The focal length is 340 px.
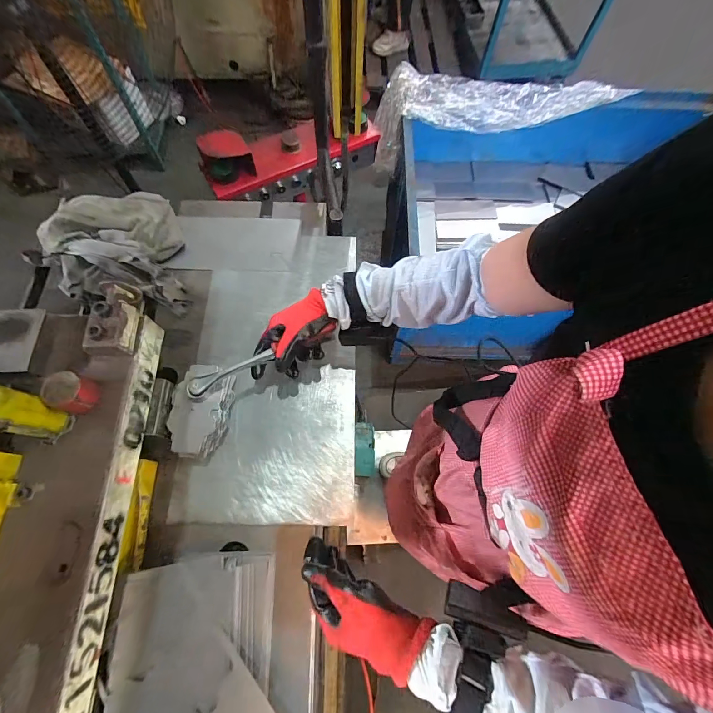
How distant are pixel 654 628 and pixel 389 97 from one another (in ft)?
5.371

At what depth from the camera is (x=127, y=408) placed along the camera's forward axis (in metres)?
0.405

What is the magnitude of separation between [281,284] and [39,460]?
0.405 metres

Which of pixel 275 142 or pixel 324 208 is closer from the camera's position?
pixel 324 208

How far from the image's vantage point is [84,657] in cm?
33.3

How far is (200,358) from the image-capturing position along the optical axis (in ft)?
1.842

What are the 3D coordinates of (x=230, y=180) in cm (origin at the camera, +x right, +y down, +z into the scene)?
(-38.2, -53.7, 103.2)

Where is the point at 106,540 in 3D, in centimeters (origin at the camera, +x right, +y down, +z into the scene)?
(-26.8, 19.8, 36.5)

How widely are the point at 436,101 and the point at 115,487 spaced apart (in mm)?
1604

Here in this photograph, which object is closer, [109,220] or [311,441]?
[311,441]

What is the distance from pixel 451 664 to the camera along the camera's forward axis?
0.289 m

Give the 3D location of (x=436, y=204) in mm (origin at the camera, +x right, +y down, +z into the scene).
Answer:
(351, -665, 1486)

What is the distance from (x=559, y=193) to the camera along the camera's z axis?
154.9cm

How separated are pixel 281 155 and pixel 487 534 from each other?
1.137 metres

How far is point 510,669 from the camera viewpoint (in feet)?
0.949

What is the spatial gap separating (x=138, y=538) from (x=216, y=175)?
97.4cm

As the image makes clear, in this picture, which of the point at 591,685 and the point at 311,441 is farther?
the point at 311,441

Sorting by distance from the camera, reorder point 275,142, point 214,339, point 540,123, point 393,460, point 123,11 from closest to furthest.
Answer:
point 214,339
point 275,142
point 393,460
point 540,123
point 123,11

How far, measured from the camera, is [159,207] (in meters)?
0.634

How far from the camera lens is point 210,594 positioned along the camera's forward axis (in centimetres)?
38.5

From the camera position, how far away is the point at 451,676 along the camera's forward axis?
0.284 meters

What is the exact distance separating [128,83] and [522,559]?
258.8cm

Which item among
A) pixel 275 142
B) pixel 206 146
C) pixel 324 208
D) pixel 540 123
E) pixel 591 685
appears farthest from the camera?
pixel 540 123
